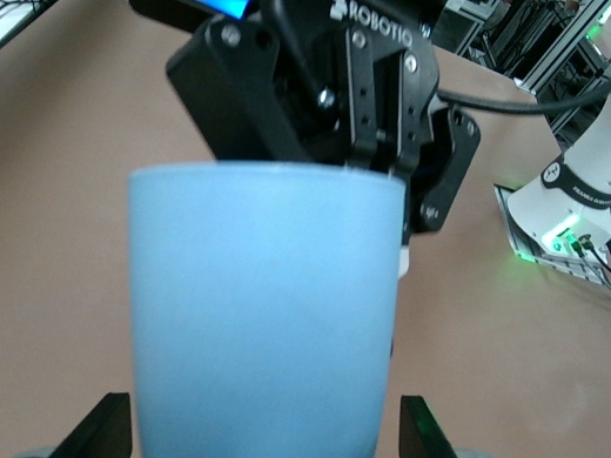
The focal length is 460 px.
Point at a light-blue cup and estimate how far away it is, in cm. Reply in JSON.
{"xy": [264, 262], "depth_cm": 11.9}
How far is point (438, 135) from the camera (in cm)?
21.9
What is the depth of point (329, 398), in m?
0.126
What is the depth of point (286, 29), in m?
0.166
